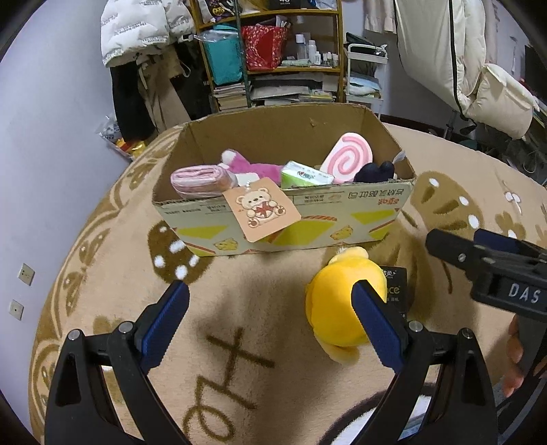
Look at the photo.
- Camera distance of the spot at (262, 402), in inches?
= 5.9
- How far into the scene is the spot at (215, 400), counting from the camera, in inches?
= 6.0
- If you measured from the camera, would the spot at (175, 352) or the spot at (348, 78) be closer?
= spot at (175, 352)
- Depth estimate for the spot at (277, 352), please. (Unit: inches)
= 7.2
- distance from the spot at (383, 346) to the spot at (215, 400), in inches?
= 7.3
